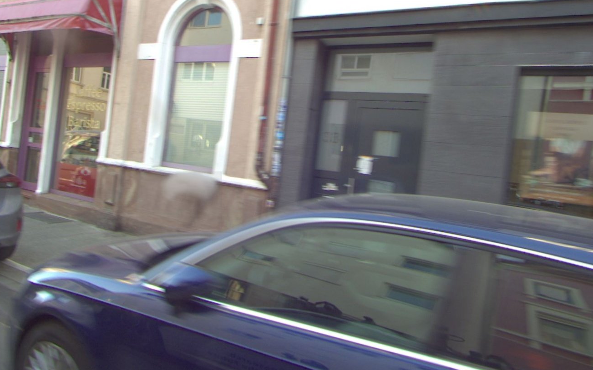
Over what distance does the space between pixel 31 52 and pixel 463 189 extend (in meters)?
8.68

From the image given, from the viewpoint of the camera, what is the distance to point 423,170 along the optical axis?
5.09 meters

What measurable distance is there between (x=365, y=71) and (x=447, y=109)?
1.23m

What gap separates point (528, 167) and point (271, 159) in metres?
2.89

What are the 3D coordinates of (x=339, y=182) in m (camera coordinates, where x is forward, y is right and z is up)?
(5.77, 0.54, 0.03)

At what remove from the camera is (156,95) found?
6.94m

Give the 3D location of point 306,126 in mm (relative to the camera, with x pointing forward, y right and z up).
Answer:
(5660, 115, 707)

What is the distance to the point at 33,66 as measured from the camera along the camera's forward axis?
29.1ft

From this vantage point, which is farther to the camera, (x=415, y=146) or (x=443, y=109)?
(x=415, y=146)

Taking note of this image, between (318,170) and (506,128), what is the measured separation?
87.1 inches

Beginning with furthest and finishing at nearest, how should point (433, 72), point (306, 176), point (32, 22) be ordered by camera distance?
point (32, 22) → point (306, 176) → point (433, 72)

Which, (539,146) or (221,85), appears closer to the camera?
(539,146)

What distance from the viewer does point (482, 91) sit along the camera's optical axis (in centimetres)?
478

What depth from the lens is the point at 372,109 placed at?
5604 millimetres

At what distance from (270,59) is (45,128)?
5.16 meters

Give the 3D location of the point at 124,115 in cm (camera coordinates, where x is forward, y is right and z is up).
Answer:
(715, -283, 110)

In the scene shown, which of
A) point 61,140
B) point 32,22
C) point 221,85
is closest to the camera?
point 221,85

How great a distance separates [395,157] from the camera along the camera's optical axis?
18.0ft

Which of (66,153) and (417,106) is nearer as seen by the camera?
(417,106)

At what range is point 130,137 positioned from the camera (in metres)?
7.16

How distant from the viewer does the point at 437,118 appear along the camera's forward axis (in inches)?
196

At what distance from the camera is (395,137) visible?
5.55m

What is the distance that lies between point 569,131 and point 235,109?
3.93 m
